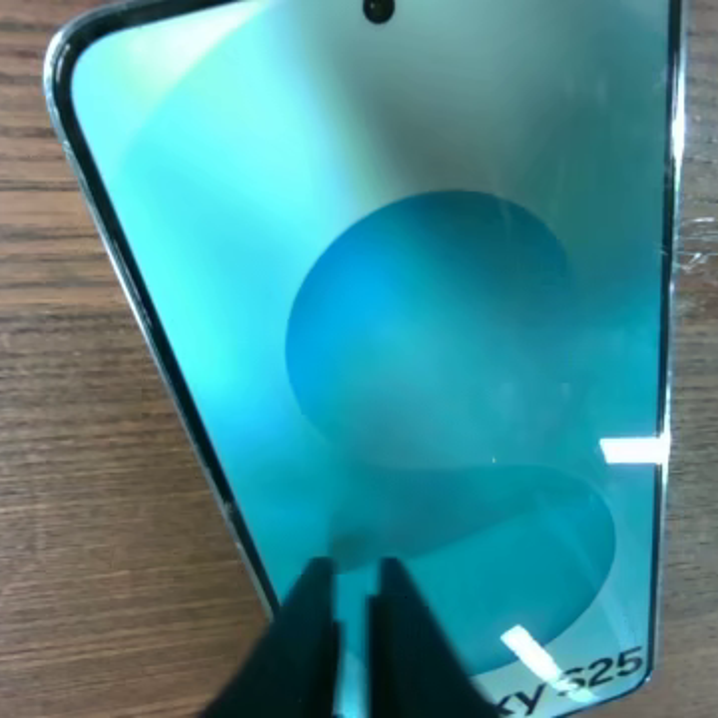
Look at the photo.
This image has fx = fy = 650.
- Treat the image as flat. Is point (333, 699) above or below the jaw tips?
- below
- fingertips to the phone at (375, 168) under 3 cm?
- no
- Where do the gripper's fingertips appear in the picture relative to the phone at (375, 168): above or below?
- below
